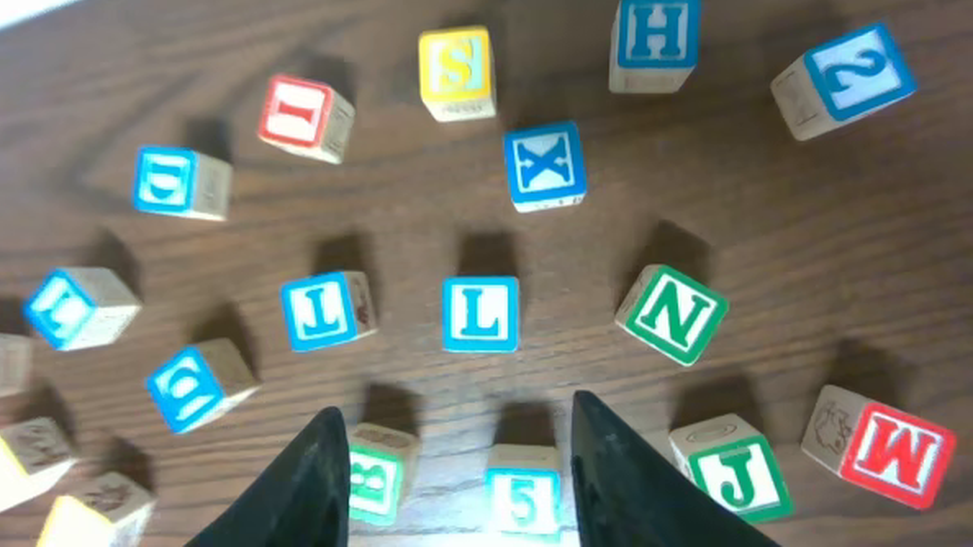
- left or right from the jaws to the blue-topped cube near 541,148: Right
- fingertips to the yellow-faced cube near 457,85: 6.5 inches
- Wrist-cam up/down from the gripper axis toward the blue-topped cube near 541,148: Up
